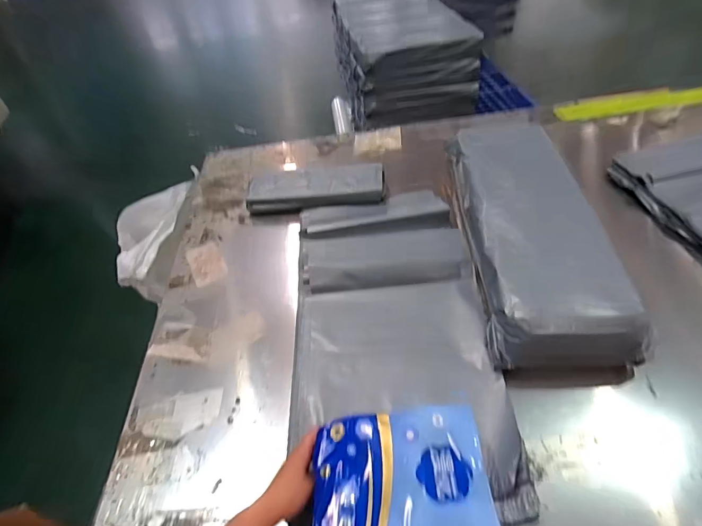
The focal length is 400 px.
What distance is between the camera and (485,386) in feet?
2.154

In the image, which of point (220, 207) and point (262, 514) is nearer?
point (262, 514)

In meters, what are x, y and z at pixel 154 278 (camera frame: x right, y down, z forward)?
(-0.553, 0.044, 1.132)

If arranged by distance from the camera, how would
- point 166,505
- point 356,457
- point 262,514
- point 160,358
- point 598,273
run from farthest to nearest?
point 160,358, point 598,273, point 166,505, point 356,457, point 262,514

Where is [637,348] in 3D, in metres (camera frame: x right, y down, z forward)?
(0.433, 0.130, 0.608)

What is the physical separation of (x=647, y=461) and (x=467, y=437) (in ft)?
0.933

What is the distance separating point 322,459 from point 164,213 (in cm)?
106.0

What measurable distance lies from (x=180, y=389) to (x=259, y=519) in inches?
14.15

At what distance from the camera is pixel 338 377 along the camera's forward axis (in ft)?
2.278

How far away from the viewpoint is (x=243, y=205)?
1077 mm

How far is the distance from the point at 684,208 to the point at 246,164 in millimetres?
1122

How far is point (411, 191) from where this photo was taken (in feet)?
3.418

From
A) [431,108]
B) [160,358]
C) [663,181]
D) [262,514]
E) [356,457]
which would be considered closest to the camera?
[262,514]

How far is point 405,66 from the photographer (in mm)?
2097

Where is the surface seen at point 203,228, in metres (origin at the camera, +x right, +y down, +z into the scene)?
(-0.381, -0.090, 1.041)

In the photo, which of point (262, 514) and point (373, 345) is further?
point (373, 345)

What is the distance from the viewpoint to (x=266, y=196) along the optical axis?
1046 millimetres

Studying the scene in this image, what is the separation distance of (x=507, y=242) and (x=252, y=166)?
0.815 metres

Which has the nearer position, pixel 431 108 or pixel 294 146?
pixel 294 146

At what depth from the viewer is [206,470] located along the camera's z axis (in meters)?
0.625

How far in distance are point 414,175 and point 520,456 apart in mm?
732

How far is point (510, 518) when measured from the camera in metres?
0.523

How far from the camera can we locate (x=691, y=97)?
1.183 metres
